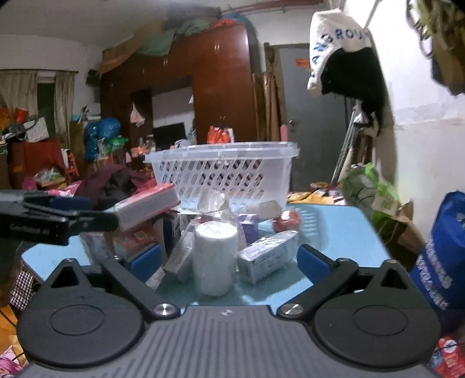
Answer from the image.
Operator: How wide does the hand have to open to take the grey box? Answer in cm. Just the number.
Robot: 3.9
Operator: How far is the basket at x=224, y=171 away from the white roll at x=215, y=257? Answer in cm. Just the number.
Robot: 18.6
